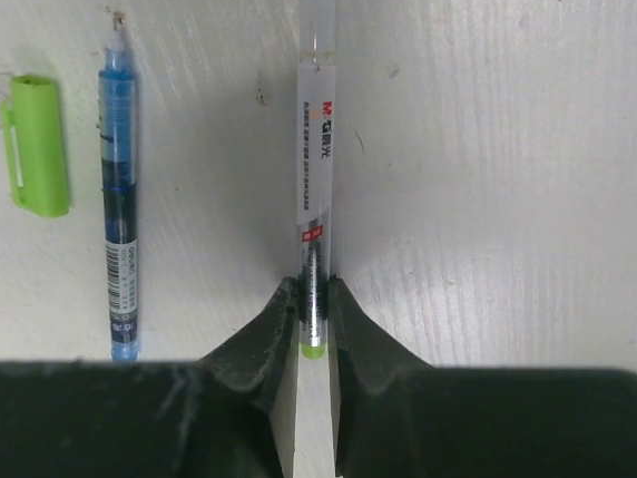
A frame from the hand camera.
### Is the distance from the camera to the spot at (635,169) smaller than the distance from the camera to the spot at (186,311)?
yes

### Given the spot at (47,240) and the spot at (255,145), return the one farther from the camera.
the spot at (47,240)

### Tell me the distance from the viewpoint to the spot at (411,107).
approximately 0.12 meters

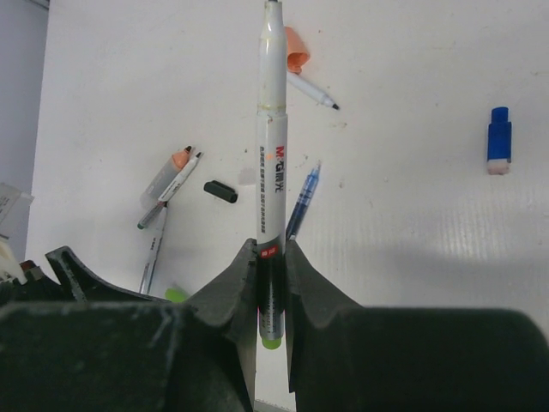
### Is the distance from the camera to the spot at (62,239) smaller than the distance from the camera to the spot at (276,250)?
no

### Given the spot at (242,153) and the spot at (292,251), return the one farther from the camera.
the spot at (242,153)

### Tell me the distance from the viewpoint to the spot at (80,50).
approximately 0.61 meters

